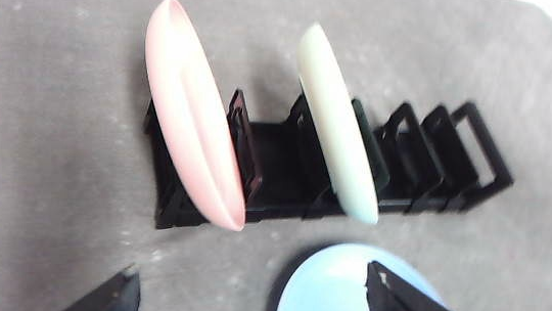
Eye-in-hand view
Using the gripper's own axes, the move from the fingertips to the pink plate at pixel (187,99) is 47mm left, 4mm up and 203mm forward.
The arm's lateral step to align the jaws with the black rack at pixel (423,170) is 190mm right.
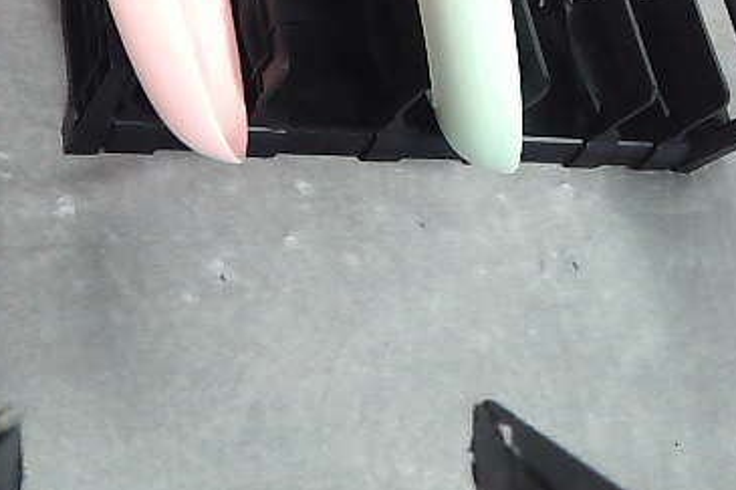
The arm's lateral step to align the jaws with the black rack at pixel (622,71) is 201mm right.
